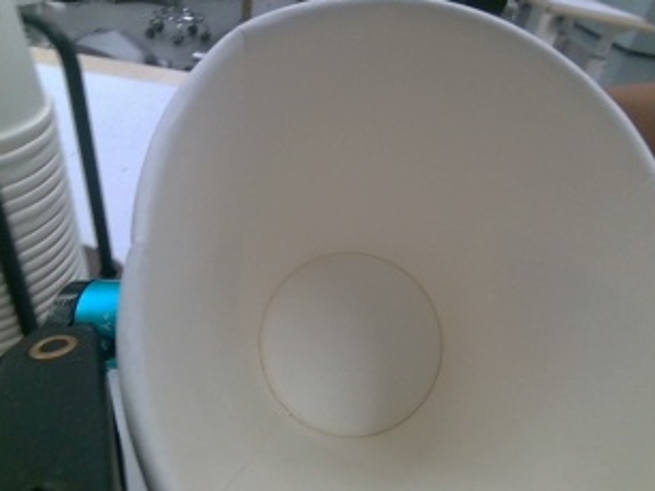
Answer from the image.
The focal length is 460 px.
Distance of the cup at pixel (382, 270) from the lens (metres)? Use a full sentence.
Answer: The cup at pixel (382, 270) has a depth from the camera of 0.132 m.
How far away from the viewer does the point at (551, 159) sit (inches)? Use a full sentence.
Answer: The distance from the camera to the point at (551, 159) is 3.5 in.
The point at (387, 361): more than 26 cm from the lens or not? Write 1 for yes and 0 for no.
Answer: 0
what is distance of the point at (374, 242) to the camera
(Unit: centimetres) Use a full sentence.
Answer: The camera sees the point at (374, 242) at a depth of 13.0 cm.
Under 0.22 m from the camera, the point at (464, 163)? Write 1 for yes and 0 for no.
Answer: 1
